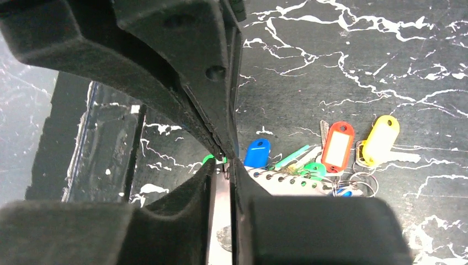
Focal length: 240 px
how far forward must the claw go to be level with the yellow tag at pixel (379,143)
~4.5 centimetres
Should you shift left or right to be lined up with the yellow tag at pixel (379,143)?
Right
